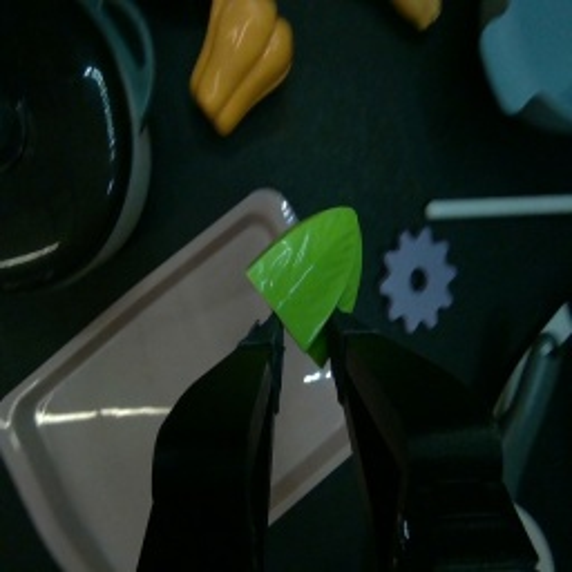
> Looking at this photo, what's the depth of the pink tray seen at (x=124, y=392)?
About 0.217 m
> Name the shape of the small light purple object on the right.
A gear with a central hole
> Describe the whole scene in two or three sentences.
A black gripper holds a bright green, leaf-like object above a pale pinkish tray on a dark surface. Around it are a dark-lidded pot with a teal handle, a yellow-orange object shaped like a pepper, and a small lavender gear. A thin white stick, part of a light blue container and a few other partly visible items lie along the right side.
> How far away does point (x=94, y=550) sit from the point where this was shot?
About 0.217 m
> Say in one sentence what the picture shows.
A robot gripper is holding a bright green object over a dark surface scattered with a tray, a pot, a toothed wheel and other items.
